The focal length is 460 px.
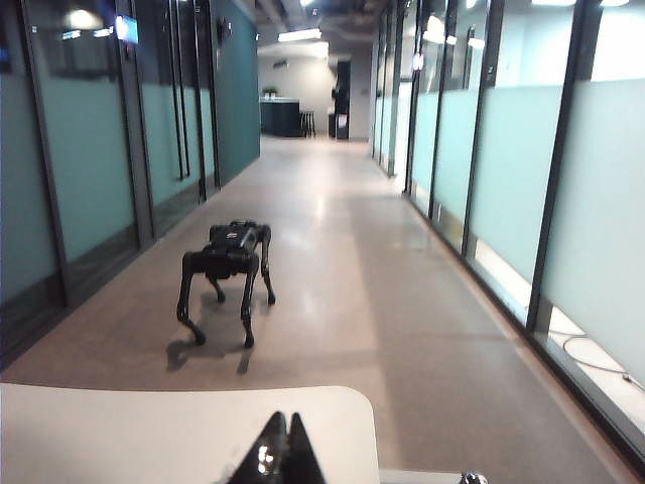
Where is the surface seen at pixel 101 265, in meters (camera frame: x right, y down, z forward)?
(-1.378, 0.152, 2.796)

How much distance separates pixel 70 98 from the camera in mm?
2386

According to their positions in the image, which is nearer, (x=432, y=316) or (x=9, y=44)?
(x=9, y=44)

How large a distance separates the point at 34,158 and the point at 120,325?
87.8cm

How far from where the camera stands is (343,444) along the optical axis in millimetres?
536

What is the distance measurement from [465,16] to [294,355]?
277.3cm

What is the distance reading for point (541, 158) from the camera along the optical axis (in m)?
2.156

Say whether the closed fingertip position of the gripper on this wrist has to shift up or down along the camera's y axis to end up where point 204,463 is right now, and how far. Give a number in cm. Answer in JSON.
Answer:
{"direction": "down", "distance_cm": 20.6}

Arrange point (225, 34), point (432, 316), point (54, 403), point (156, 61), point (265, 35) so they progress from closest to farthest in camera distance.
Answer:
point (54, 403)
point (432, 316)
point (156, 61)
point (225, 34)
point (265, 35)

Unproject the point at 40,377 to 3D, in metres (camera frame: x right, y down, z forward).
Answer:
(-1.170, 0.558, 1.872)

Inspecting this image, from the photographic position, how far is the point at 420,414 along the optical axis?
169.5 cm

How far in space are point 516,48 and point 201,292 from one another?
2294 mm

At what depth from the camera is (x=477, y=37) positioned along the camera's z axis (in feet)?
10.281

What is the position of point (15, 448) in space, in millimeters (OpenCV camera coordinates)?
(-352, 234, 514)

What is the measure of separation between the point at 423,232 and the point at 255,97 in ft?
13.387

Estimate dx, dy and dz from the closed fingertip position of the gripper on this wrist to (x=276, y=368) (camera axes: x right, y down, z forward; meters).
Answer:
(-0.213, 0.512, 1.875)

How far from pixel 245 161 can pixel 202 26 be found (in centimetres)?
214.9

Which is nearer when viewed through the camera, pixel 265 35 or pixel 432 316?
pixel 432 316

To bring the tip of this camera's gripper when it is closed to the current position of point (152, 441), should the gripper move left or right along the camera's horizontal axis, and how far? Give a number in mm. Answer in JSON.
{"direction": "left", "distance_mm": 194}

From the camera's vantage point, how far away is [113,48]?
2.851 metres

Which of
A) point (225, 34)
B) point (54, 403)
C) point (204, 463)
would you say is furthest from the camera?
point (225, 34)

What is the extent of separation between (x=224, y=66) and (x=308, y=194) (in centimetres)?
178.5

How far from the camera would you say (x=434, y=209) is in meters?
4.211

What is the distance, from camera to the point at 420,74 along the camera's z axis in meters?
4.708

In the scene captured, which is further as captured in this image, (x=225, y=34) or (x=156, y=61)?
(x=225, y=34)

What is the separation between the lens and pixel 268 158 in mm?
7298

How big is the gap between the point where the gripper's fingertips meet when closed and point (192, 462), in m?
0.479
